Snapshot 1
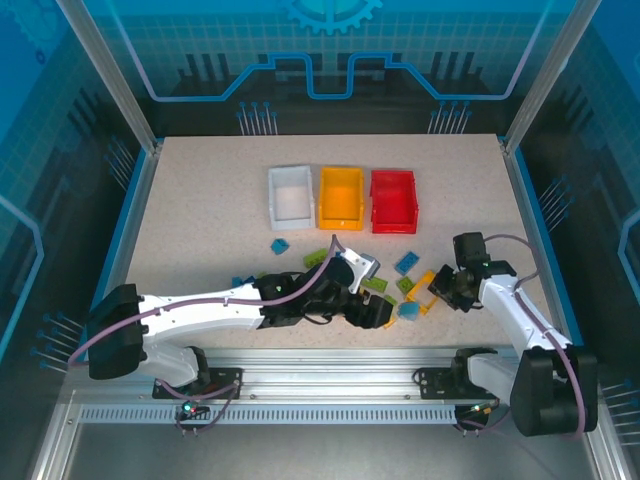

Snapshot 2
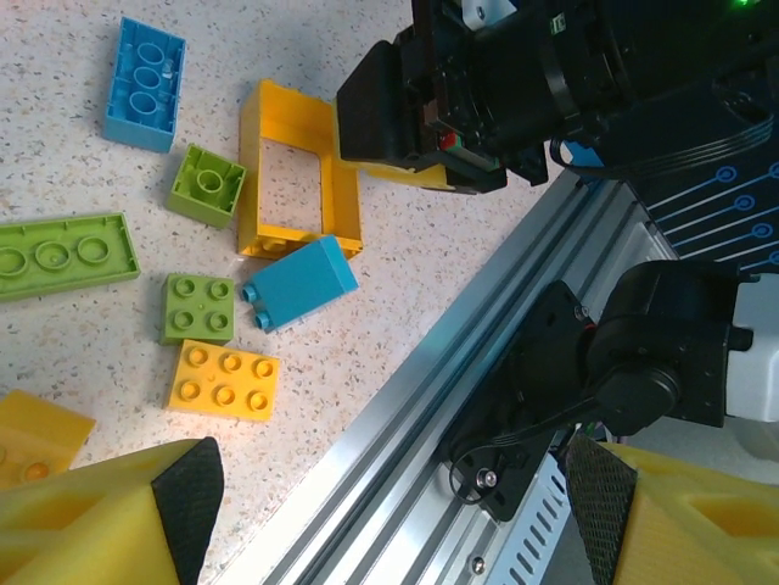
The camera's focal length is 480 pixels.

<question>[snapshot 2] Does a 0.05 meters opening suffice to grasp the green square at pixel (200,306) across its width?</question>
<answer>yes</answer>
